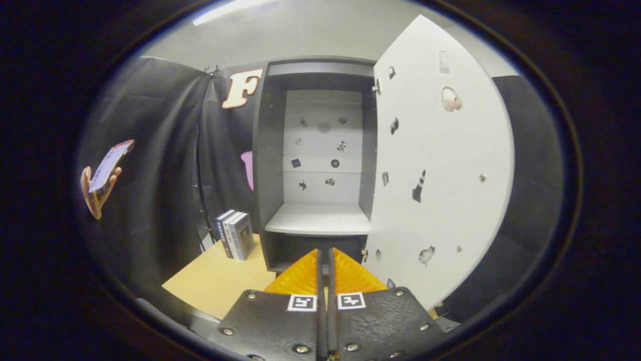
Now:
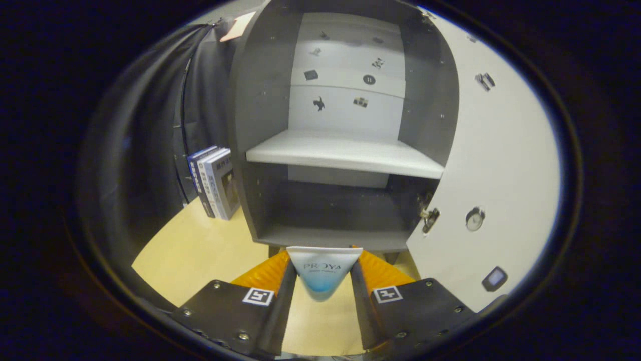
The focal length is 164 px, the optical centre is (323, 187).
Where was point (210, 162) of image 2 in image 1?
[232, 223]
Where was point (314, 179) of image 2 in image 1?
[303, 233]
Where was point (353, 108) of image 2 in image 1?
[325, 186]
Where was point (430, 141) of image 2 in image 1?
[369, 210]
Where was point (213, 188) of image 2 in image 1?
[234, 239]
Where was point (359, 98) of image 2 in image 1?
[329, 179]
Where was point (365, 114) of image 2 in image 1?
[334, 190]
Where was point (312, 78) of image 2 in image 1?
[297, 166]
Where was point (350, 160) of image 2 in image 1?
[315, 230]
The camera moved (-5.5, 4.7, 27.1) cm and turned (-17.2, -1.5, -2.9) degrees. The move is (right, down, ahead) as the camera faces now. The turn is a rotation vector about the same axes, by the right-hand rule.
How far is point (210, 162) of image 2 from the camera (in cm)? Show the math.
Match in image 1: (232, 223)
Lens distortion: too large to triangulate
Depth by eye ~ 38.0 cm
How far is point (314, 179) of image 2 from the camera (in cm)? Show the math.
Match in image 1: (303, 233)
Lens distortion: too large to triangulate
Depth by eye ~ 53.5 cm
